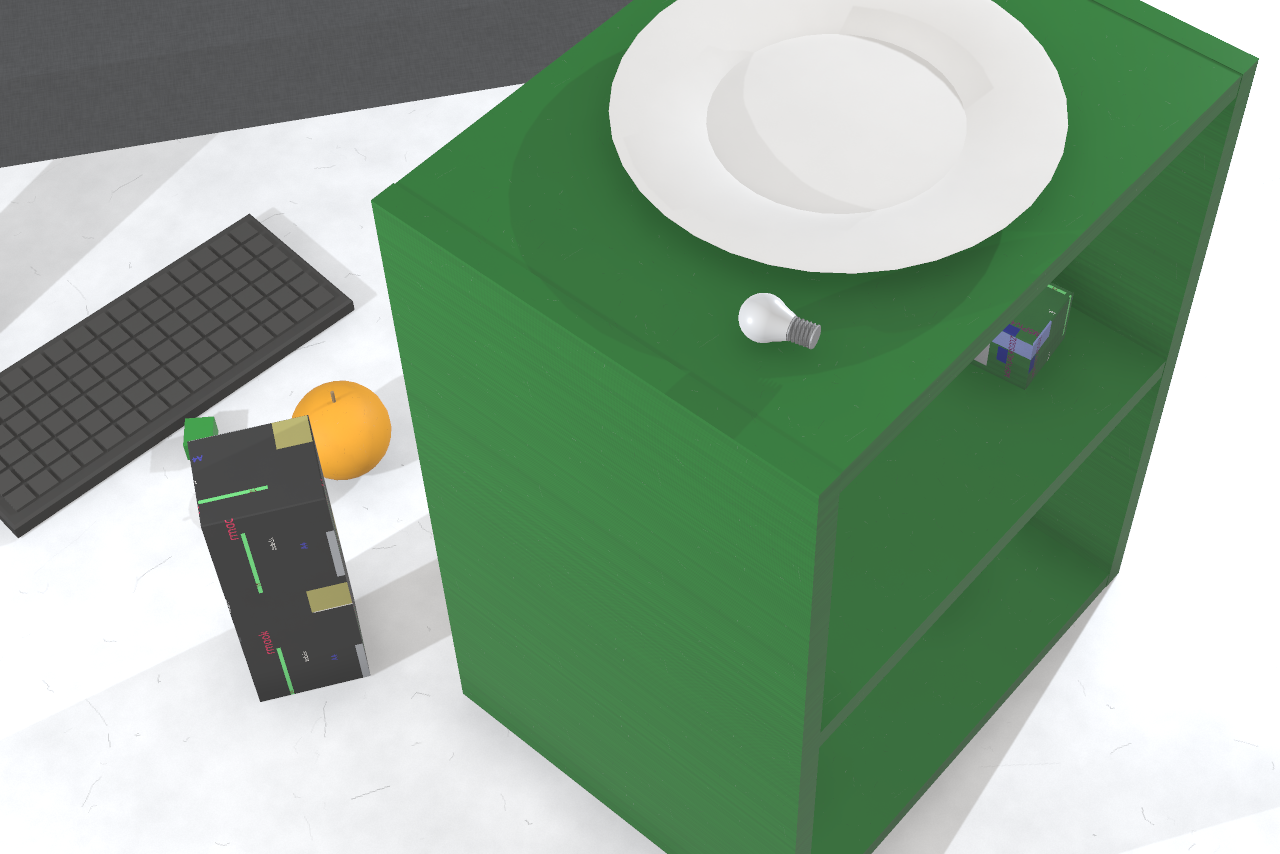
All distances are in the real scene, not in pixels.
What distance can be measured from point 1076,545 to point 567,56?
0.54 meters

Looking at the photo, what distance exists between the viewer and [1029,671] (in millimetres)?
1347

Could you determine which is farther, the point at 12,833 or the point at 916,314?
the point at 12,833

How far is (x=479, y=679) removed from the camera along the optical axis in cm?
131.3

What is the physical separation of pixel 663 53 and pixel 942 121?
0.14 m

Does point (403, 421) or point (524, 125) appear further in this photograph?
point (403, 421)

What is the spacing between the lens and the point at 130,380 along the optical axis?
1505 mm

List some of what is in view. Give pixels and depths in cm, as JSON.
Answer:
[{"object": "keyboard", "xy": [152, 365], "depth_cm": 151.4}, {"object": "box", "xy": [278, 556], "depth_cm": 123.7}]

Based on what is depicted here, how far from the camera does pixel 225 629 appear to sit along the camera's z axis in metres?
1.39

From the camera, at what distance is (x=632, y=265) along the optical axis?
0.96 meters

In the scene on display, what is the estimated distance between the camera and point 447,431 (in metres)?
1.10

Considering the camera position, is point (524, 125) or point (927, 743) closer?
point (524, 125)

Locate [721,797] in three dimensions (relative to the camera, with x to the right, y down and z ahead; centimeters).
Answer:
(4.6, 20.9, 115.9)

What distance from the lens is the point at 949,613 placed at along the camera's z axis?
1362 mm

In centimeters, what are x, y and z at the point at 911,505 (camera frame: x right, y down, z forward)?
(15.1, 4.4, 114.4)

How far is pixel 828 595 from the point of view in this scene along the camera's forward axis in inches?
37.50

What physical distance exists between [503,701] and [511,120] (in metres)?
0.43

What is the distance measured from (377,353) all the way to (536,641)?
1.318 feet
